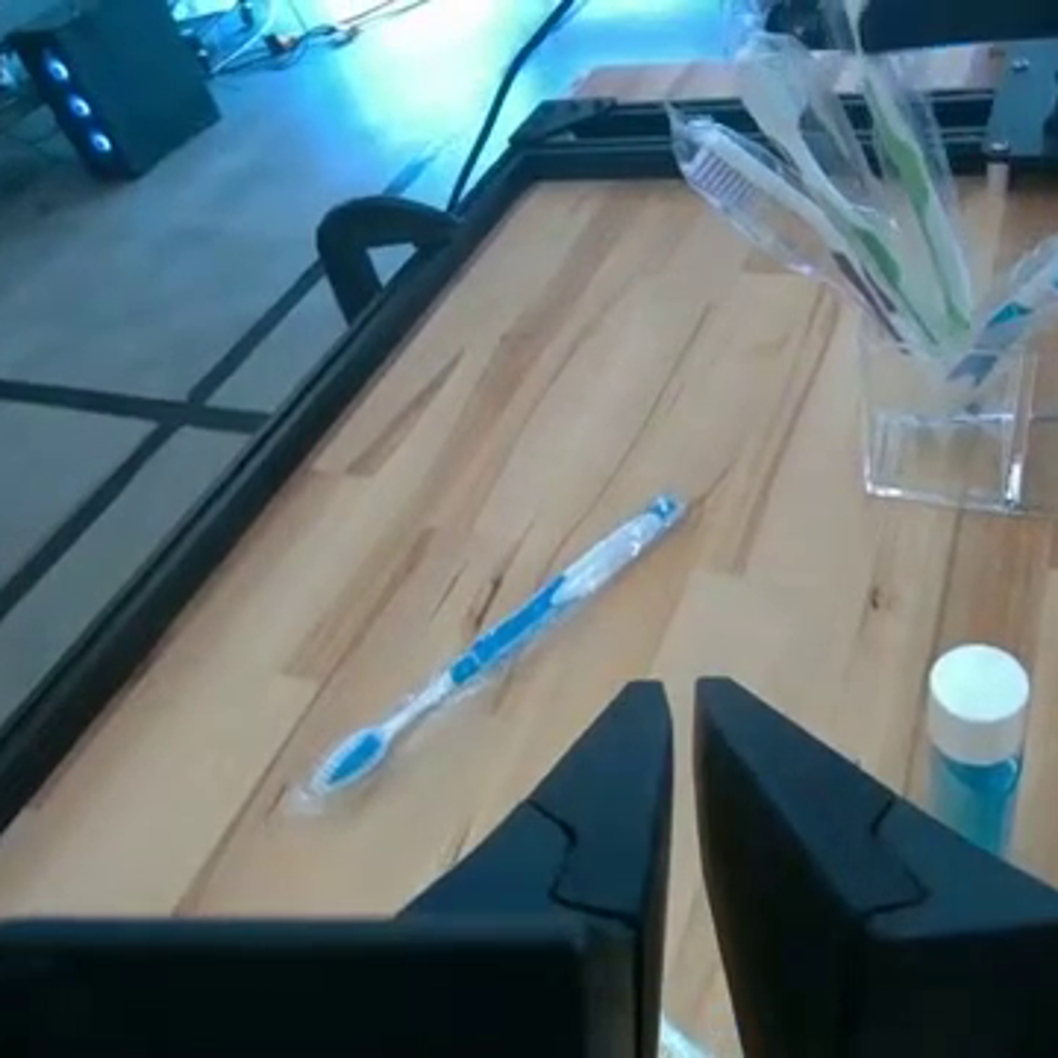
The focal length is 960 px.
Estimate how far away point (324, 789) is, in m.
0.353
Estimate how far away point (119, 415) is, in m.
2.129
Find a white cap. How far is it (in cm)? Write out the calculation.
Position in the image: (977, 680)
Endpoints: (978, 645), (978, 762)
Span in pixels = 762 - 645 = 117 px
Actual span: about 2.8 cm
Distance = focal length * actual span / span in pixels = 960 * 2.8 / 117 = 23.0 cm
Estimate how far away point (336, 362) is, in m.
0.527
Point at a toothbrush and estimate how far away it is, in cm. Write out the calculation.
Position in the image: (354, 759)
Endpoints: (310, 795), (677, 501)
Span in pixels = sqrt((677 - 310)^2 + (795 - 501)^2) = 470 px
Actual span: about 18.7 cm
Distance = focal length * actual span / span in pixels = 960 * 18.7 / 470 = 38.2 cm
